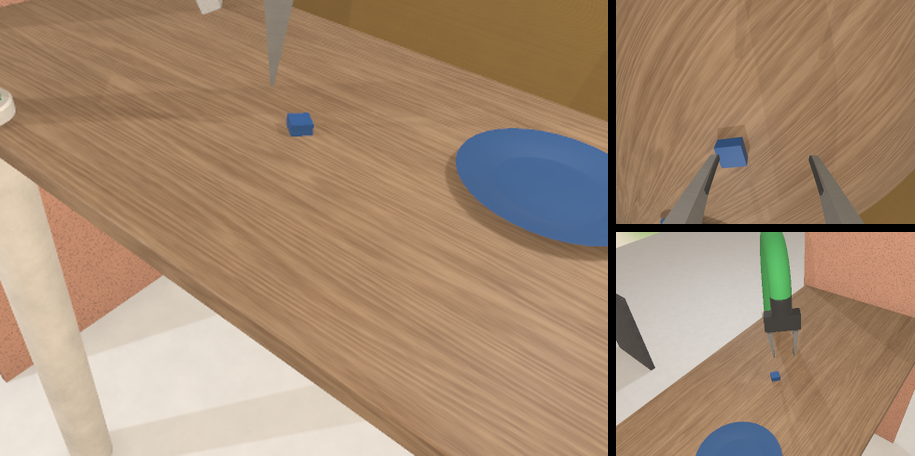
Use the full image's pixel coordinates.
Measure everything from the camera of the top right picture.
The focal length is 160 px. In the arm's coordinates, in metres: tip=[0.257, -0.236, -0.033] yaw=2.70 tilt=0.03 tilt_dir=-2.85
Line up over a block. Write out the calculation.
Block: pixel (731, 153)
Going straight down, the gripper lands at: (763, 119)
Gap right in the picture ~ -0.034 m
Gap up in the picture ~ -0.033 m
Picture right, in the arm's axes = (cos(yaw), sin(yaw)) = (cos(2.70), sin(2.70)) = (-0.904, 0.427)
Picture up, in the arm's axes = (-sin(yaw), cos(yaw)) = (-0.427, -0.904)
Move = gap right * picture right + gap up * picture up = -0.034 * (-0.904, 0.427) + (-0.033) * (-0.427, -0.904) = (0.045, 0.015) m
Target = tip + move = (0.257, -0.236) + (0.045, 0.015) = (0.302, -0.221) m
Length of the move = sqrt(0.045**2 + 0.015**2) = 0.047 m
Lined up before the move (within 0.02 m)? 0.047 >= 0.02, so no
